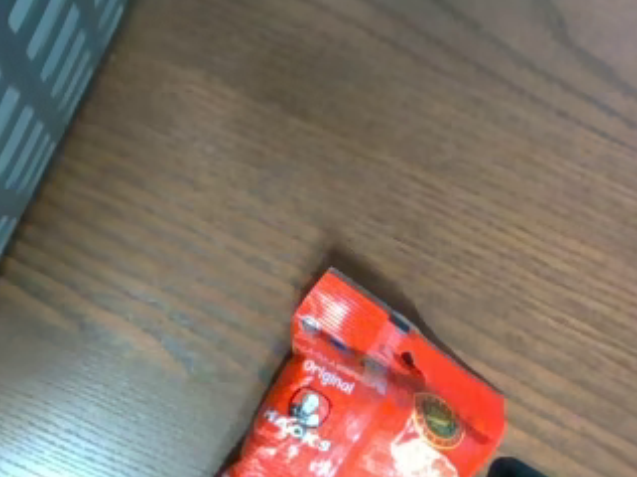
Which of the two, the red snack packet near (345, 453) or the surface at (456, 81), is further from the camera? surface at (456, 81)
How far into the scene is the surface at (166, 23), counting from the camera, in inches? Digits only. 12.9
please estimate depth for the surface at (345, 355)
Report lengths in inches. Digits only. 11.9
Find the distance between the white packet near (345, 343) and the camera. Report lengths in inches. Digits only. not visible
